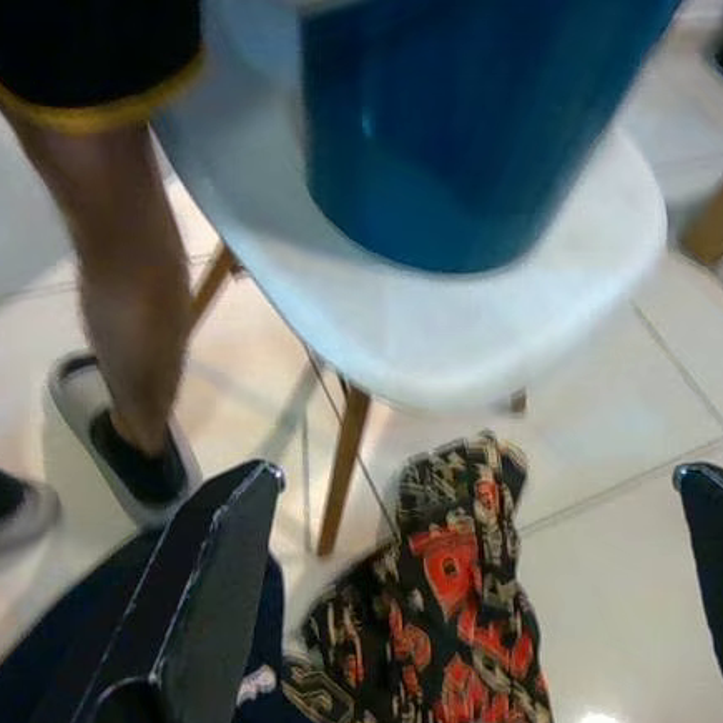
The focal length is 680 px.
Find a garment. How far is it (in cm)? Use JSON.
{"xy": [422, 635], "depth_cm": 73.0}
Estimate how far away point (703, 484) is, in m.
0.107
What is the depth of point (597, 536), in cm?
90.8
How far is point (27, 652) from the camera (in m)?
0.660
